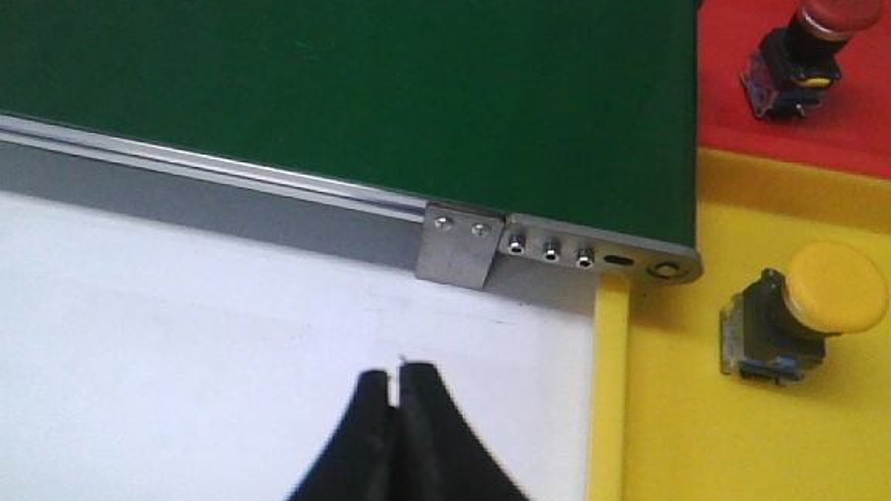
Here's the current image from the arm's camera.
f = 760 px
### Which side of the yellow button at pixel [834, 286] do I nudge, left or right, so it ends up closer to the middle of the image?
right

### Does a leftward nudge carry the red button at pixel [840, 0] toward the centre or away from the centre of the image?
toward the centre

